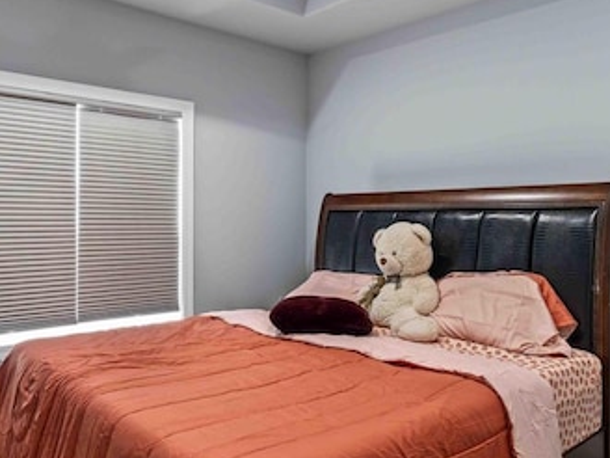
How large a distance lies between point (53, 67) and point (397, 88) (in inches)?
89.0

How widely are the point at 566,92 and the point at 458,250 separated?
106cm

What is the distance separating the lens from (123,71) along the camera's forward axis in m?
3.57

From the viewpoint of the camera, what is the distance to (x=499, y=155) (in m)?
3.39

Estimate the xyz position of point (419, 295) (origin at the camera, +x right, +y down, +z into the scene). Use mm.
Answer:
(589, 342, 2858)

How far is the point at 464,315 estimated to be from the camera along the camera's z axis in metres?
2.67

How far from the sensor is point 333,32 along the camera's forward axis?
408cm

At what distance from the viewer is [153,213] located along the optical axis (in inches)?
148

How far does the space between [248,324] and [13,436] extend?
1209 millimetres

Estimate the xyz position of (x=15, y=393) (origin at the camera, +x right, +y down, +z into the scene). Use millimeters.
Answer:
(-1145, 652, 2160)

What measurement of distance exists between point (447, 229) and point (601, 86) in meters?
1.10

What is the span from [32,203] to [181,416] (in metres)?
2.18

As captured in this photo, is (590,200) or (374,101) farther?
(374,101)

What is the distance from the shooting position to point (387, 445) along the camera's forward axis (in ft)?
4.79

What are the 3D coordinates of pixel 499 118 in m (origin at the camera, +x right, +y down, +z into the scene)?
(1.18, -0.67, 3.39)

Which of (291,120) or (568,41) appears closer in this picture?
(568,41)

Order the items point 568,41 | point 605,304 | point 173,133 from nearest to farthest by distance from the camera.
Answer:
point 605,304 < point 568,41 < point 173,133

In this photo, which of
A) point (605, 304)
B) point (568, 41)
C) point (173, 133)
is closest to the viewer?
point (605, 304)

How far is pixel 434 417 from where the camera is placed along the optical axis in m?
1.63

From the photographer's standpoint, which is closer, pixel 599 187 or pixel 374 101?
pixel 599 187

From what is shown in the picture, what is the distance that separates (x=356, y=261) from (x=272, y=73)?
1.73m

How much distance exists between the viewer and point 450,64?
3630mm

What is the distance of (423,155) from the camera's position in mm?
3798
